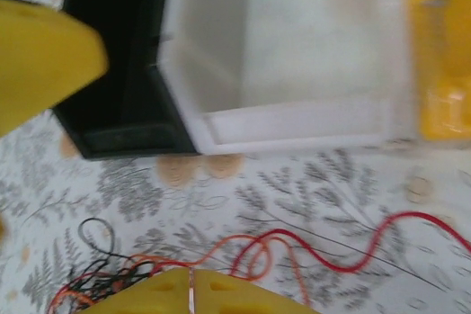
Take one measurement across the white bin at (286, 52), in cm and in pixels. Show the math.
Actual span ≈ 12.0 cm
Edge pixels: (161, 46), (408, 36)
Span in the image = √((408 - 161)² + (46 - 36)²) = 247 px
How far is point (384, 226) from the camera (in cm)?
18.3
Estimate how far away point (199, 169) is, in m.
0.26
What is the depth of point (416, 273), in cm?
17.0
